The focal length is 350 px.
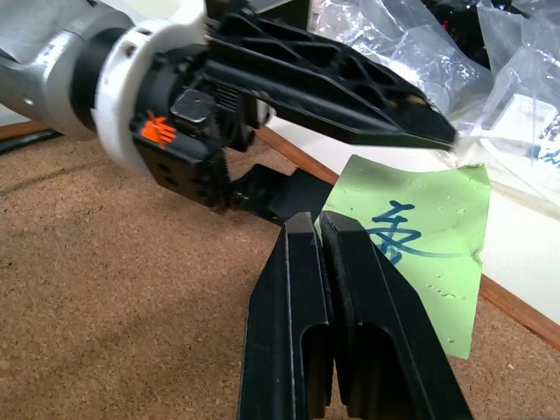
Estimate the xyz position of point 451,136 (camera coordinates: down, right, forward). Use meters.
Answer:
(-0.023, 0.056, 0.109)

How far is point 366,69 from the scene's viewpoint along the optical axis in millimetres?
110

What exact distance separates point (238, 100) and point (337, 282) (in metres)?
0.077

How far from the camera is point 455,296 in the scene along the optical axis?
0.100m

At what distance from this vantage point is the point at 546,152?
322 mm

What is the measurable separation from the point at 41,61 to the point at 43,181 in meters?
0.114

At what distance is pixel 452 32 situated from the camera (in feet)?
1.495

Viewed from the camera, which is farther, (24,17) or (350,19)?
(350,19)

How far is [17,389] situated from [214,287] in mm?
89

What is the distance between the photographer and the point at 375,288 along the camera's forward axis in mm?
65

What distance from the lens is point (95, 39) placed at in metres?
0.131

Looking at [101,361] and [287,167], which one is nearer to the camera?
[101,361]

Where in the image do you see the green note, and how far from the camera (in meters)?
(420, 236), 0.115 meters

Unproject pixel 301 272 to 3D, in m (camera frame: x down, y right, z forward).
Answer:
(0.013, 0.005, 0.068)

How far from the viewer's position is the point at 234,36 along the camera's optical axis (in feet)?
0.385

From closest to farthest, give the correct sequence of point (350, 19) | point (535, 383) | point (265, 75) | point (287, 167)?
point (265, 75), point (535, 383), point (287, 167), point (350, 19)

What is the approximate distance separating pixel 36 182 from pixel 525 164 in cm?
40.7

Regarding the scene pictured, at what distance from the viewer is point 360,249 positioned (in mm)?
72
